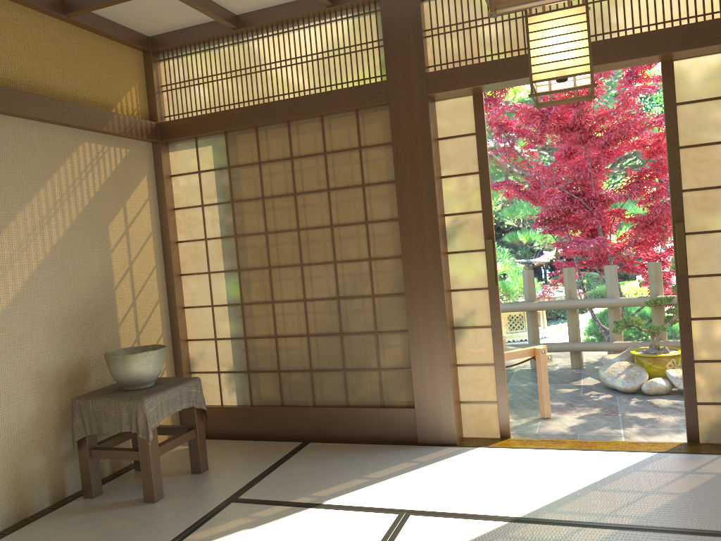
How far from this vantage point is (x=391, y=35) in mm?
3959

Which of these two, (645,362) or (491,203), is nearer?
(491,203)

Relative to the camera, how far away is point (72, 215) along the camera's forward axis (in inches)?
153

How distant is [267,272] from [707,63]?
304 centimetres

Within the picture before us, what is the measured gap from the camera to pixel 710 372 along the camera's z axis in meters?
3.64

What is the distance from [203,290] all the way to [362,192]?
1.45m

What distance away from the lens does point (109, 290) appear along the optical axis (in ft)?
13.6

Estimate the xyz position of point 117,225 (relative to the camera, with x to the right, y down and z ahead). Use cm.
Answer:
(-166, -31, 425)

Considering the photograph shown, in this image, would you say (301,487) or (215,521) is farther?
(301,487)

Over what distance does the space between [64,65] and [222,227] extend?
4.76 ft

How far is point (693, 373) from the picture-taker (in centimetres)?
366

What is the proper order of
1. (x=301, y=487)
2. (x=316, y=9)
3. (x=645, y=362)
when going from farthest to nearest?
(x=645, y=362), (x=316, y=9), (x=301, y=487)

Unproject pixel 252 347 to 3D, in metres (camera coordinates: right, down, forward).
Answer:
(-0.79, 0.56, 4.57)

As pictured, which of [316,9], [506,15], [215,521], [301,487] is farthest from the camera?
[316,9]

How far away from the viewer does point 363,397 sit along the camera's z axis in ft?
14.1

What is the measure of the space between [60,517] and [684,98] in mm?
4198

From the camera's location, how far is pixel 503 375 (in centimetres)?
405

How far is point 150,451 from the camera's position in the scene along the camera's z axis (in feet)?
11.3

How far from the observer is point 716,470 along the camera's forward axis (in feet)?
10.6

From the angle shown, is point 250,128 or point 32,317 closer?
point 32,317

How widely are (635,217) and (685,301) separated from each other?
144 inches

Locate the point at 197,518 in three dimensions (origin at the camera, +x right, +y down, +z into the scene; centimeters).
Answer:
(-84, 127, 320)

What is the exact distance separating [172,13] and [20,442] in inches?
112
